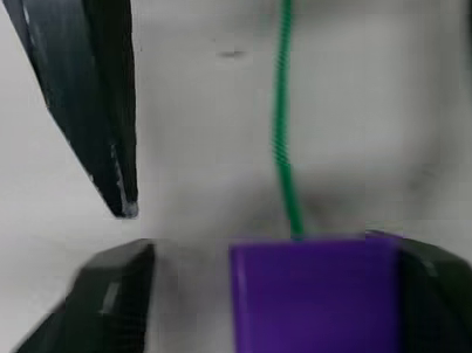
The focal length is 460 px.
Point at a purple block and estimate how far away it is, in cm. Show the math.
Pixel: (315, 302)
Endpoints: (235, 329), (397, 320)
Apparent size = √((397 − 235)² + (329 − 320)²) = 162 px
Physical size ≈ 2.9 cm
Distance from the camera = focal length × physical size ÷ apparent size = 460 × 2.9 ÷ 162 = 8.2 cm
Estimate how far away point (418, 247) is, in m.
0.088
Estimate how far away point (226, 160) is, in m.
0.105
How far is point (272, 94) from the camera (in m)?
0.107
